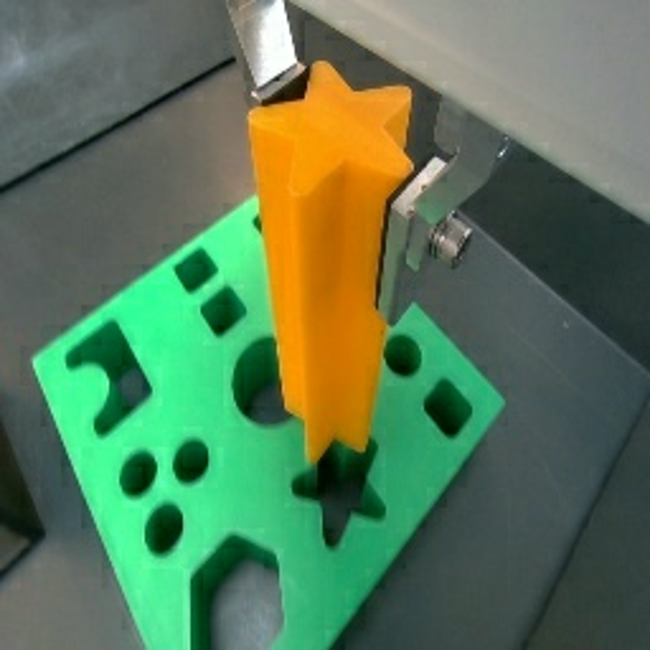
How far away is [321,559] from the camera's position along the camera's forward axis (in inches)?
8.54

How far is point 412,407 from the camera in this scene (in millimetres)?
258

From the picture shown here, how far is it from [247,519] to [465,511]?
0.15 meters

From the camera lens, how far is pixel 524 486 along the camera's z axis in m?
0.29

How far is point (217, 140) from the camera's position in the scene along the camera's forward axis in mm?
454

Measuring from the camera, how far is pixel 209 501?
230 millimetres

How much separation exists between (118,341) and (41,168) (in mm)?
243

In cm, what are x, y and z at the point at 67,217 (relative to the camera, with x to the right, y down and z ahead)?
(-25.4, -8.2, 39.9)

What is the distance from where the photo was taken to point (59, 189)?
416 mm

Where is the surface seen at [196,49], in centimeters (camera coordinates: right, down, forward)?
(-15.3, -26.1, 49.6)

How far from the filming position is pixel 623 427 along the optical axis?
0.31m

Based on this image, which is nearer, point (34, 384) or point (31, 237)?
point (34, 384)

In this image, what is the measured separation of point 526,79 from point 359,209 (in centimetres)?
6.0

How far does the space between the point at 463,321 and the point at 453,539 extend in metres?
0.14

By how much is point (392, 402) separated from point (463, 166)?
0.581ft

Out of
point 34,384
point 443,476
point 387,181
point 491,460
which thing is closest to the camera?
point 387,181

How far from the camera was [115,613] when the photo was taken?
24.9 cm

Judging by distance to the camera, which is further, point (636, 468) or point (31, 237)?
point (31, 237)

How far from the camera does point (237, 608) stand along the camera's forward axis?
0.25 m

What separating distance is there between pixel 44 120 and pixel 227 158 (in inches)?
7.78

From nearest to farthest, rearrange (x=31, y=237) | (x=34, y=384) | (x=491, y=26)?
(x=491, y=26), (x=34, y=384), (x=31, y=237)

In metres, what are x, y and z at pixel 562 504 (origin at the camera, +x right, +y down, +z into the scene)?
(0.176, 0.097, 0.282)

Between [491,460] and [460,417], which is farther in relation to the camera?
[491,460]
